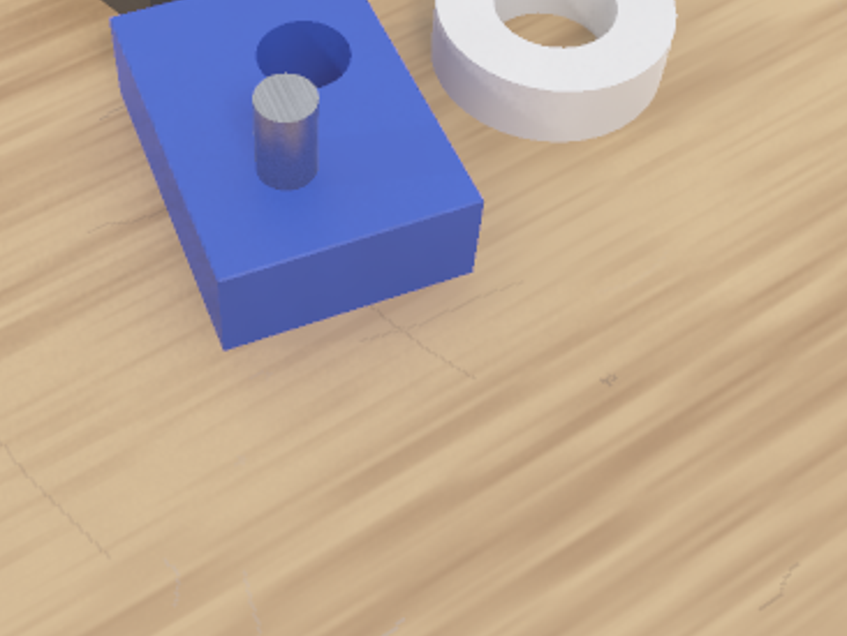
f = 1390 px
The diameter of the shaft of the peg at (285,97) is 1.4cm.
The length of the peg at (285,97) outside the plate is 2.3cm.
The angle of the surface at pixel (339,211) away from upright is 90 degrees.
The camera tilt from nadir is 34 degrees.
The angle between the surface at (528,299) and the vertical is 90 degrees.
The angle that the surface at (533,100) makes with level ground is 89 degrees.
